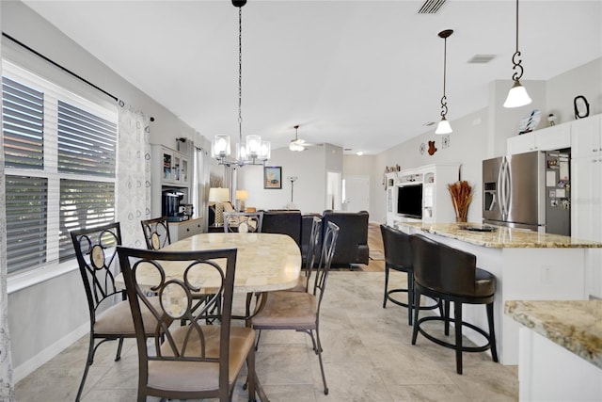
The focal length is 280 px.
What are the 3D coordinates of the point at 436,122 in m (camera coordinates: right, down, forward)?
(2.86, -1.64, 5.91)

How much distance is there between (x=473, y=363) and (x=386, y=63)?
126 inches

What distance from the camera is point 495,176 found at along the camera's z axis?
3695mm

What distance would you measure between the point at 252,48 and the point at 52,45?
5.31ft

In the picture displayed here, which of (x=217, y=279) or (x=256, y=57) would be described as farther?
(x=256, y=57)

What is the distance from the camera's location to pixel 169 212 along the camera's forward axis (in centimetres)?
380

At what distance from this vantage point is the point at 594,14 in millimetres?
2494

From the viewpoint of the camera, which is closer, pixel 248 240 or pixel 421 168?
pixel 248 240

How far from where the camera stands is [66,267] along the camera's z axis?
2.24m

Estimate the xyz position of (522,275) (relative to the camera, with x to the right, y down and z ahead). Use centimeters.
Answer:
(151, 50, 191)

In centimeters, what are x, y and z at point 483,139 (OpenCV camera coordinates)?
(316, -106, 487)

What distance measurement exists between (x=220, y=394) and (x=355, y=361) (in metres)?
1.22

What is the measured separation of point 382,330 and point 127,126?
3.22 m

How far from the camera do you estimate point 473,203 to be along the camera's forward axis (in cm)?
507

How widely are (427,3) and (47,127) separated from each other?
3170 millimetres

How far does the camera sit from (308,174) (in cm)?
888

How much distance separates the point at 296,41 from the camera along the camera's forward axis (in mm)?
2873

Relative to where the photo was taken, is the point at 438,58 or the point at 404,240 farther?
the point at 438,58

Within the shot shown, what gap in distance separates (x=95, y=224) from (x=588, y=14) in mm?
4919

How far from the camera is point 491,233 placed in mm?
2203

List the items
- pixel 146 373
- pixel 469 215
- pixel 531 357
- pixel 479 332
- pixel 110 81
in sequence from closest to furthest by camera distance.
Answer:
pixel 531 357
pixel 146 373
pixel 479 332
pixel 110 81
pixel 469 215

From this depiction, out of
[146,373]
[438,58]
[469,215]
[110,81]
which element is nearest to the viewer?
[146,373]

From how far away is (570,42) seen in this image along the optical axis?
2904mm
